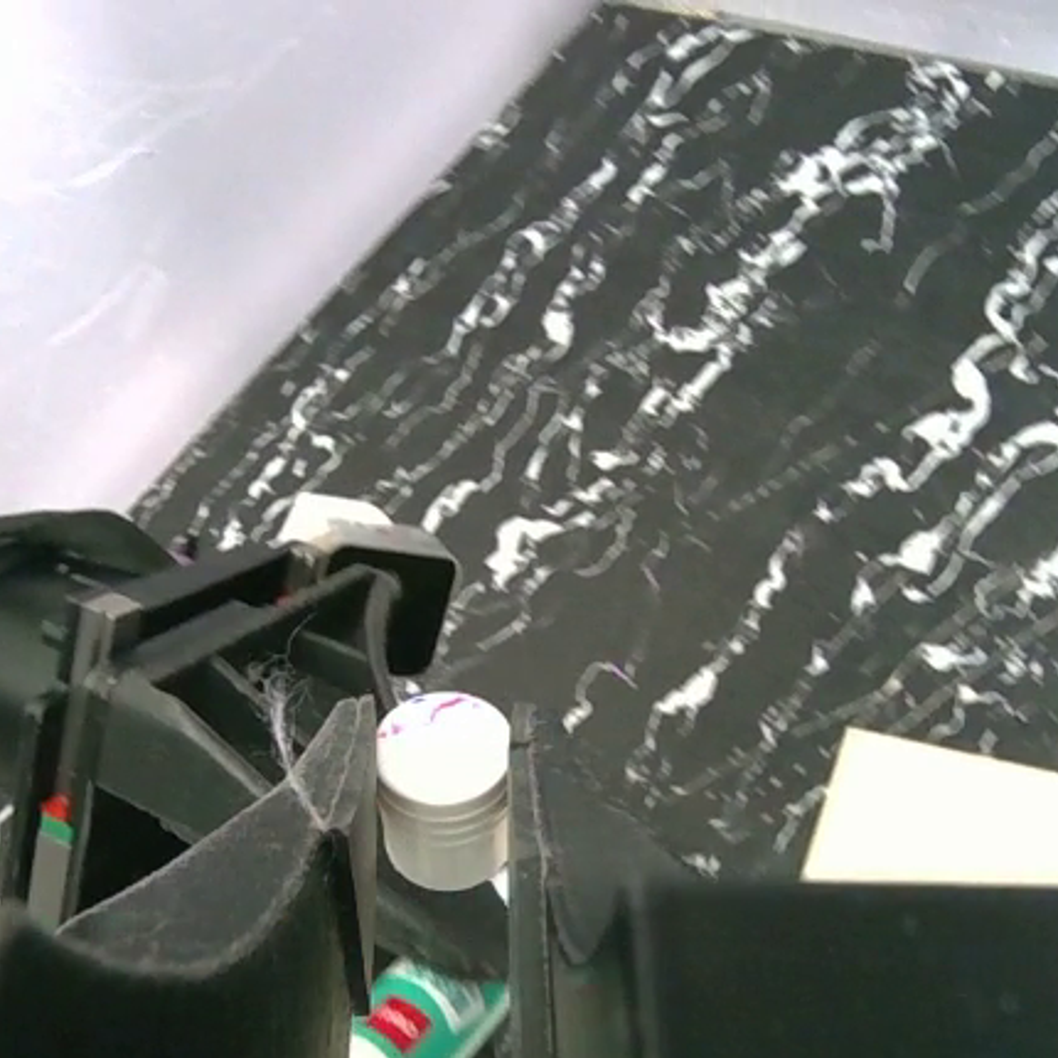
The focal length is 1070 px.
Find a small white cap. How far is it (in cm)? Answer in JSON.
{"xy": [441, 739], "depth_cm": 13.2}
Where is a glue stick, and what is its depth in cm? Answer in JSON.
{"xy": [436, 1019], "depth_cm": 17.7}
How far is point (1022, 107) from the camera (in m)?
0.526
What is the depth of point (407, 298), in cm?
65.7
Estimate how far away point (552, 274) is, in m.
0.611
